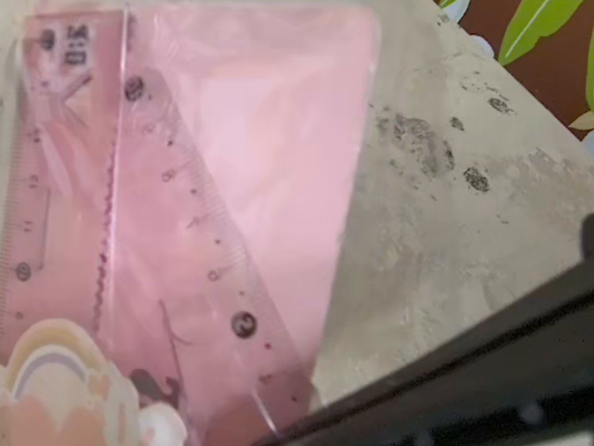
- How long would a straight line from the surface at x=282, y=409 to the surface at x=65, y=65 be? Tell me briefly.
- Around 77mm, point to point.
- Camera-wise, the surface at x=379, y=198 or the surface at x=65, y=65, which is closer? Tell me briefly.
- the surface at x=65, y=65
- Which one is more in the foreground, the surface at x=324, y=278 or the surface at x=478, y=249? Tell me briefly.
- Should be the surface at x=324, y=278.
- Give me the depth of the surface at x=205, y=97. Tell me briefly.
- Depth: 104mm.
- How far is the surface at x=282, y=409 from where the picture was taken? Tell me briefly.
- 102mm from the camera.
- what is distance of the surface at x=320, y=204 to the camera
Tell me briefly.
- Depth: 108mm.
